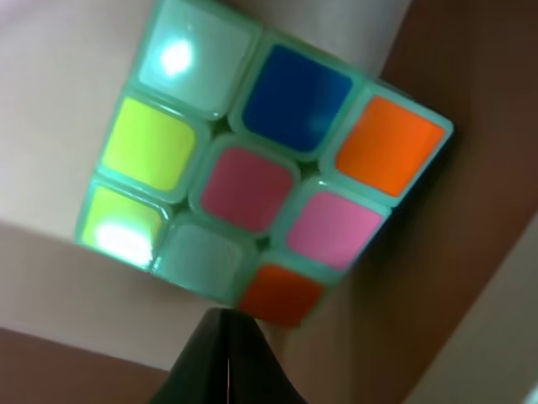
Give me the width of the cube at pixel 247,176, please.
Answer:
18 millimeters.
